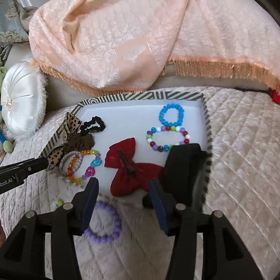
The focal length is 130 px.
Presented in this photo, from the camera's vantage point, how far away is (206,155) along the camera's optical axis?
0.166 m

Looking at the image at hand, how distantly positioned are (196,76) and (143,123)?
194 millimetres

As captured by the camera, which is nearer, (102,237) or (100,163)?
(102,237)

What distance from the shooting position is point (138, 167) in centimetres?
19.0

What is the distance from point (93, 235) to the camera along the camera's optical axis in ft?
0.460

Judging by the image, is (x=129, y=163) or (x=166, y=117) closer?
(x=129, y=163)

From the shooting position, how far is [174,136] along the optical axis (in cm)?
22.8

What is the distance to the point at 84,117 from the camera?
1.150ft

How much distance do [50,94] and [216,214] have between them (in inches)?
25.74

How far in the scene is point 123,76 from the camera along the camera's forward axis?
1.039ft

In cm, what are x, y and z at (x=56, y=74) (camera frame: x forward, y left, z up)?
(39.4, 31.6, 26.4)

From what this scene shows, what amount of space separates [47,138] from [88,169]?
0.851 ft

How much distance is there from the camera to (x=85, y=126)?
310 mm

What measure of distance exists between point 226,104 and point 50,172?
441 mm

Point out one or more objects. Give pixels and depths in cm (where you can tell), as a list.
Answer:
- red satin bow [128,165]: 18.7 cm
- lilac bead bracelet [105,224]

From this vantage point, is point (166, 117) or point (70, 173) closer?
point (70, 173)

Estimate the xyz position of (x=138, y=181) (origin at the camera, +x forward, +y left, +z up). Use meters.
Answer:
(0.173, 0.001, -0.055)

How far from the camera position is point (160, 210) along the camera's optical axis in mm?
83
